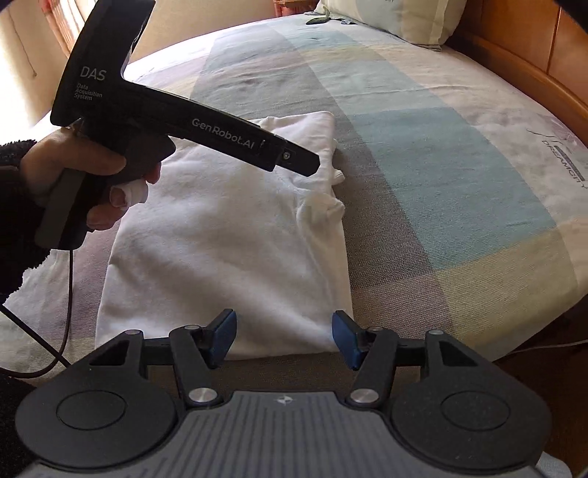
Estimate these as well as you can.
Query: The white garment at (228, 235) is how far from point (158, 124)? (in millimetres) No need to be exact.
Result: 105 millimeters
Query: Give me the depth of the white garment at (228, 235). (in millimetres) No need to be exact.
Result: 206 millimeters
Query: What depth does the camera see point (130, 134) at? (in millimetres) No need to be exact.
Result: 130 millimeters
Query: depth check: the patchwork bedspread at (423, 154) vs point (384, 268), which is farther
Result: The patchwork bedspread at (423, 154)
Query: Depth reading at point (158, 124)? (in millimetres) No need to be exact.
Result: 117 millimeters
Query: Is point (488, 192) nearer to the point the photo was taken from than point (503, 269)?
Result: No
